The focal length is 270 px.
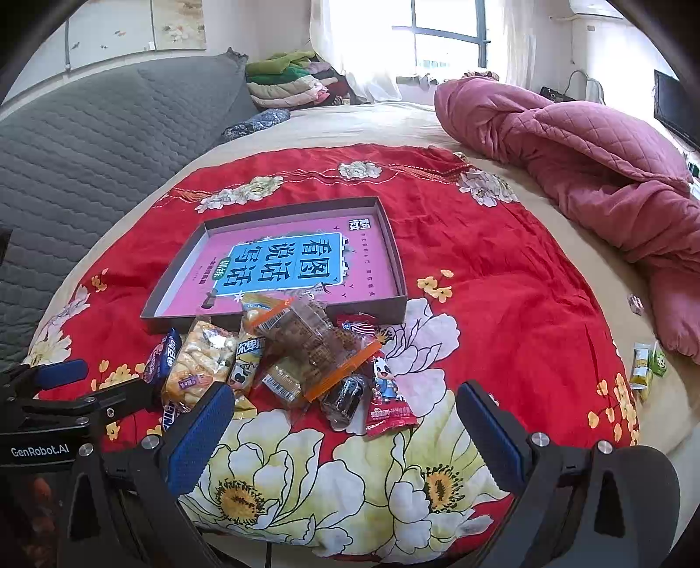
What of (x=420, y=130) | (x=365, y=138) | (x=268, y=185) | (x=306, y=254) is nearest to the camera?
(x=306, y=254)

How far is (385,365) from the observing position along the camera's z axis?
204 millimetres

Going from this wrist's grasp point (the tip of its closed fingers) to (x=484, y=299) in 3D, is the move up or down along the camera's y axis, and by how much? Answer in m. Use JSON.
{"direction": "up", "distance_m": 0.043}

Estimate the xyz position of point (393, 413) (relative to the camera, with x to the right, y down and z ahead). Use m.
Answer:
(0.033, 0.077, 0.180)

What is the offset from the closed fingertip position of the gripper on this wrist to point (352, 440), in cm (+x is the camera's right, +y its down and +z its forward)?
(0.3, 6.2, 4.9)

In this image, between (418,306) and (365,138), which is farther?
(365,138)

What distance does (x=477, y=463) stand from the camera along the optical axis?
15.4cm

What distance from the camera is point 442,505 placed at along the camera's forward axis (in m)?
0.141

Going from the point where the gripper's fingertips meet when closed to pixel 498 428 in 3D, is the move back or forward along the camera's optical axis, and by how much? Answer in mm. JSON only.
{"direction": "back", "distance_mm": 55}

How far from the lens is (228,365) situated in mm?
207

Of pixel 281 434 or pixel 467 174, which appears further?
pixel 467 174

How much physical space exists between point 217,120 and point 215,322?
4.461 feet

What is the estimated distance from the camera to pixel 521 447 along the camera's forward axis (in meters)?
0.061

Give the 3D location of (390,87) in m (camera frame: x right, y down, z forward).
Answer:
(0.407, -2.034, 1.868)

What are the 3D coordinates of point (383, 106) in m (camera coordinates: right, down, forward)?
(0.214, -1.187, 1.271)

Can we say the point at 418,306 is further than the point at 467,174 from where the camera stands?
No

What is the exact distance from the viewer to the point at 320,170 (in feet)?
1.764

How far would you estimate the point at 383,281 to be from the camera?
29.3 centimetres

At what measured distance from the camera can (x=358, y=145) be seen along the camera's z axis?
63.1 centimetres

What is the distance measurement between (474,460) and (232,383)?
197mm

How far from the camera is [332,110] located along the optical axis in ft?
4.145

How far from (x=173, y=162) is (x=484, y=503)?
1.252 meters

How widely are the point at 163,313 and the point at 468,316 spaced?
0.353 metres

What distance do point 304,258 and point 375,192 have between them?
207 millimetres

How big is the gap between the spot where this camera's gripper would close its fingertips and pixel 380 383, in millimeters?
67

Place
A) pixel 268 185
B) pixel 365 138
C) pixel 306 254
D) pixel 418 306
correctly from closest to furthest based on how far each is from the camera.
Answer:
pixel 418 306 < pixel 306 254 < pixel 268 185 < pixel 365 138

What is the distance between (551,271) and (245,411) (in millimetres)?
408
